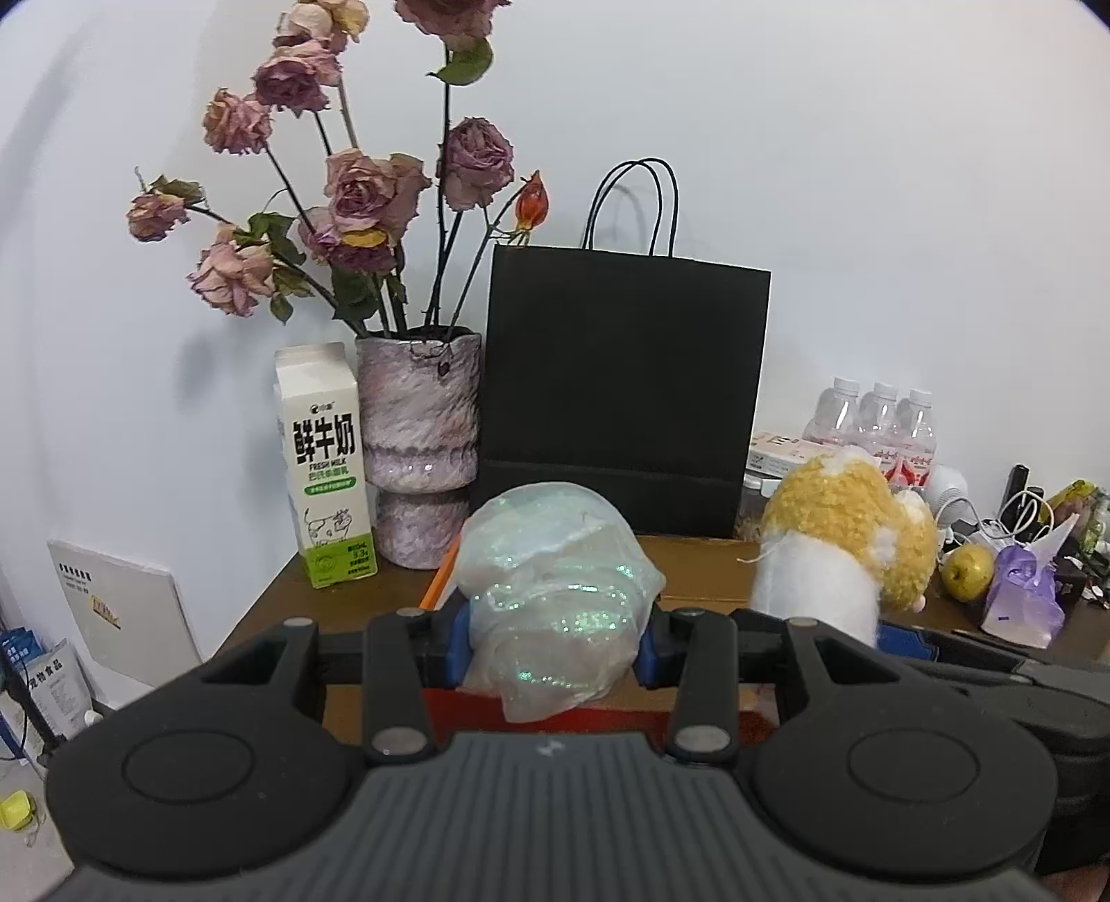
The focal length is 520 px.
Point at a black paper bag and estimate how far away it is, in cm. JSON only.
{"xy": [622, 377], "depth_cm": 45.9}
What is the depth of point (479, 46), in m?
0.246
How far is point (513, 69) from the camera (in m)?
0.453
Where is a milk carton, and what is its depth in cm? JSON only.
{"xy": [318, 393], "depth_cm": 42.5}
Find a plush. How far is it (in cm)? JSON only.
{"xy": [850, 549], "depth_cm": 17.0}
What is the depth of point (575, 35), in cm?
43.5
